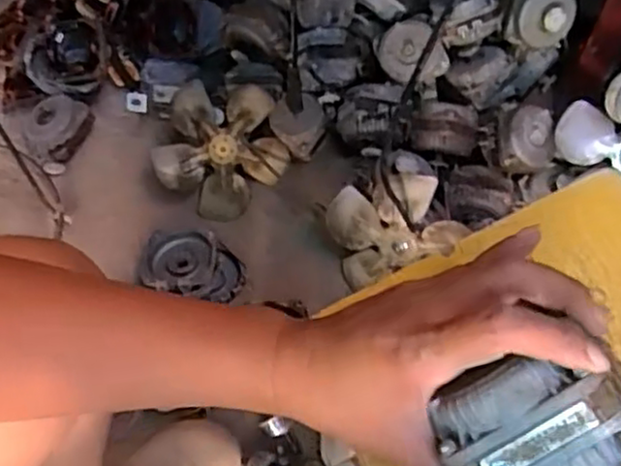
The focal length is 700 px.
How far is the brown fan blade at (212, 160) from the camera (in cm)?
94.2
